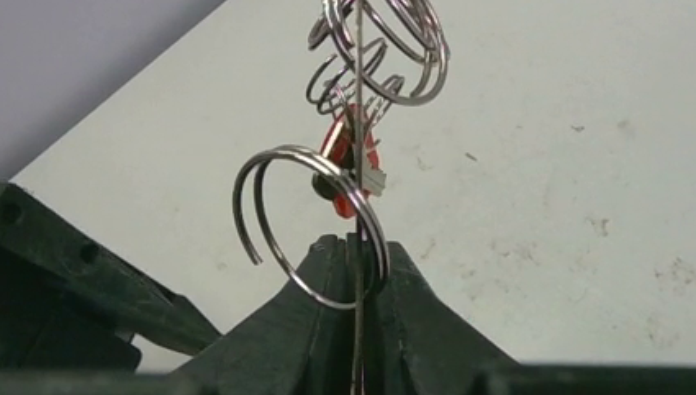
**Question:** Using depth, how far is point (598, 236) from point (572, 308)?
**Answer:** 6 cm

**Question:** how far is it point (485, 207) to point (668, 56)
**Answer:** 21 cm

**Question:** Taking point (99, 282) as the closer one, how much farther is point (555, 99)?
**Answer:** 34 cm

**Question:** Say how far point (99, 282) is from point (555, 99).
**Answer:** 45 cm

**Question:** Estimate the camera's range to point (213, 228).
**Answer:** 64 cm

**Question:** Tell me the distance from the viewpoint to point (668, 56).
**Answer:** 60 cm

